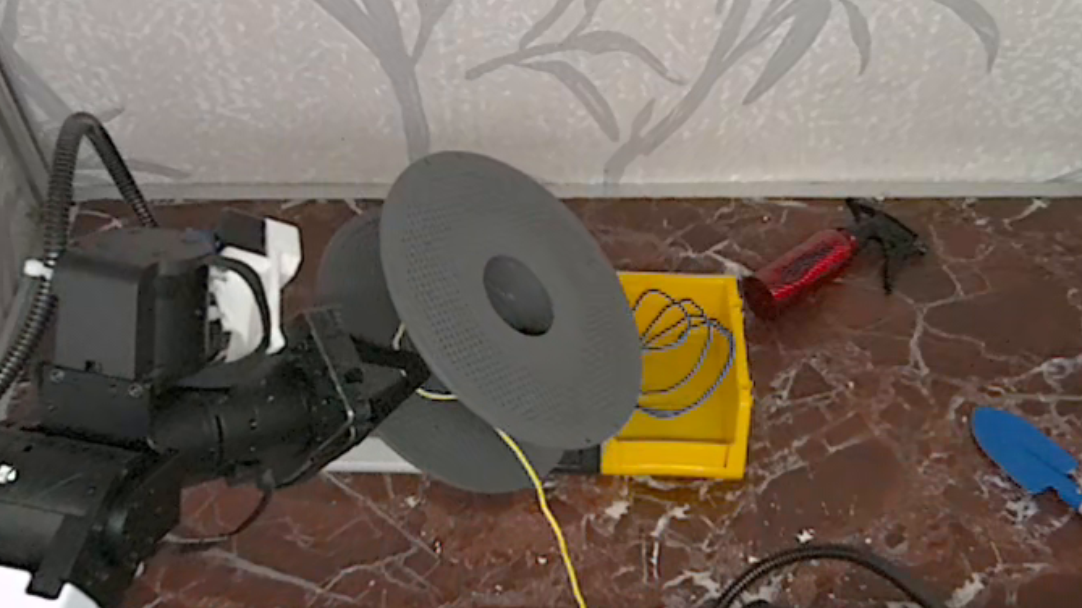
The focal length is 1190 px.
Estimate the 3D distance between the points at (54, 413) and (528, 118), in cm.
74.6
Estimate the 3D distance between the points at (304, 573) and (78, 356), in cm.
49.2
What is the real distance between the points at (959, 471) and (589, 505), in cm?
32.4
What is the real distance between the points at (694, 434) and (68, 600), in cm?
64.4
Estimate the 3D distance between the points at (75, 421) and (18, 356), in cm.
3.7
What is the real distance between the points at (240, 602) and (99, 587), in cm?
48.5
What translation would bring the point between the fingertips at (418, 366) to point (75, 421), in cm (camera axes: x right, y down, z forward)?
-13.0, 1.4, -17.9
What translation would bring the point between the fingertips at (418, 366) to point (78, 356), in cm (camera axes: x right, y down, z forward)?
-12.5, -1.5, -18.8
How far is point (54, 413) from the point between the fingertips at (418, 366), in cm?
22.7
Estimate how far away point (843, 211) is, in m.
1.216
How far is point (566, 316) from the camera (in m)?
0.729
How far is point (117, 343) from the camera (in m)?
0.515
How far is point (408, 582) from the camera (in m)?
0.964
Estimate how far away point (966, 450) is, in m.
1.044
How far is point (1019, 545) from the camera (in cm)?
98.3
